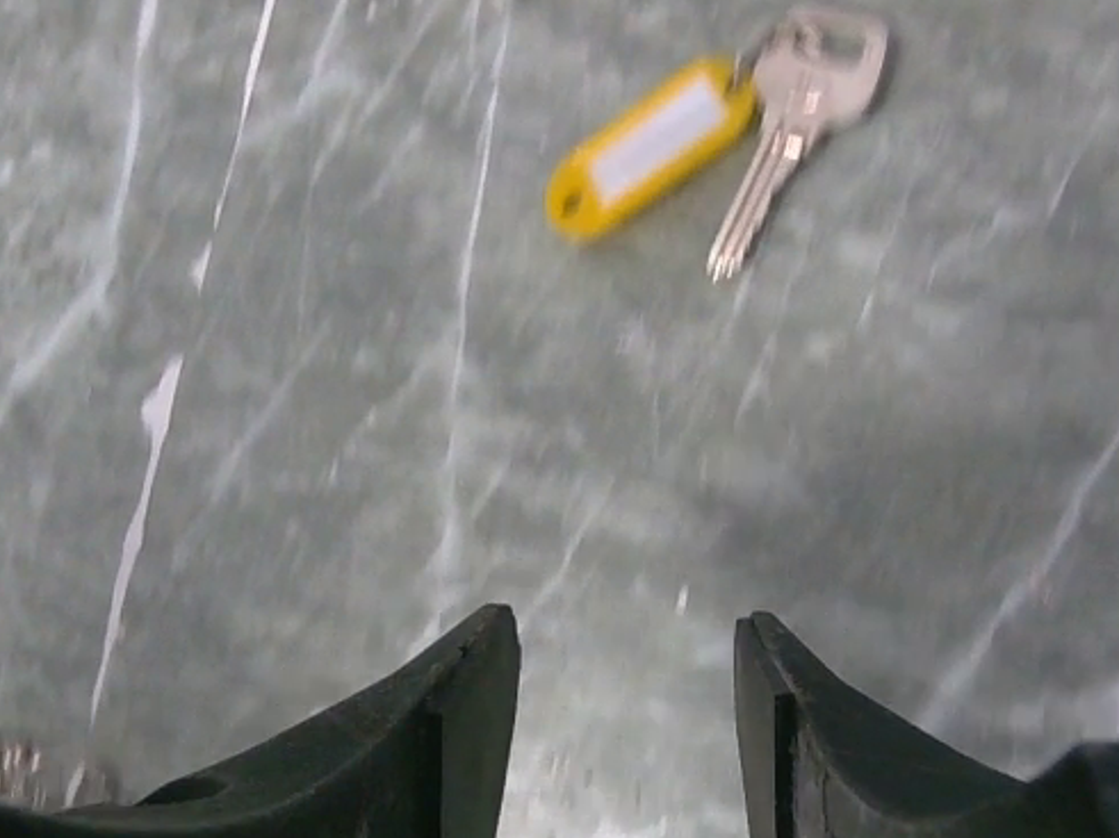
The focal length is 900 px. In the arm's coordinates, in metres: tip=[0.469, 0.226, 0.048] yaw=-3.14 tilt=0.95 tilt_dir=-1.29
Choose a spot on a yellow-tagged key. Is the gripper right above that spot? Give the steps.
Yellow-tagged key: pixel (696, 114)
Going straight down, the gripper lands at: (705, 603)
Gap right in the picture ≈ 0.000 m
Gap up in the picture ≈ 0.096 m
Picture right, in the arm's axes = (cos(yaw), sin(yaw)) = (cos(-3.14), sin(-3.14)) = (-1.000, -0.002)
Picture up, in the arm's axes = (-sin(yaw), cos(yaw)) = (0.002, -1.000)
Move = gap right × picture right + gap up × picture up = 0.000 × (-1.000, -0.002) + 0.096 × (0.002, -1.000) = (0.000, -0.096) m
New position = tip + move = (0.469, 0.226) + (0.000, -0.096) = (0.469, 0.130) m
Length of the move = √(0.000² + (-0.096)²) = 0.096 m
Lined up (within 0.02 m)? 0.096 ≥ 0.02, so no
